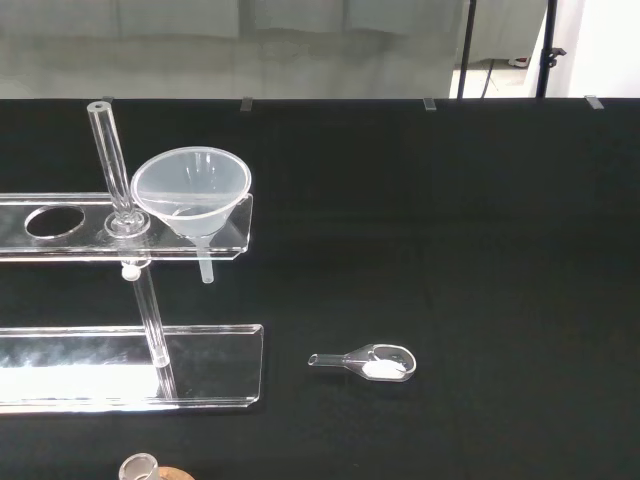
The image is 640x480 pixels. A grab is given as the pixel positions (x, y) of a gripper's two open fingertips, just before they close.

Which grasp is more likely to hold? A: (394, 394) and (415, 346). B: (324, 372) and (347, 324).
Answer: A

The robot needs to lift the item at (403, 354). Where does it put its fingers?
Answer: [[372, 388], [392, 338]]

